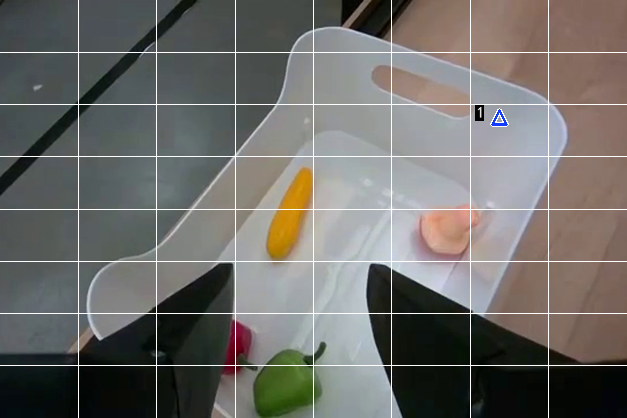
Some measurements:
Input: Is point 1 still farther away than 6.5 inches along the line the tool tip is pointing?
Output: no
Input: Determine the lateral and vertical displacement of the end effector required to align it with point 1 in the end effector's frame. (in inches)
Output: right by 4.1 inches and up by 1.5 inches
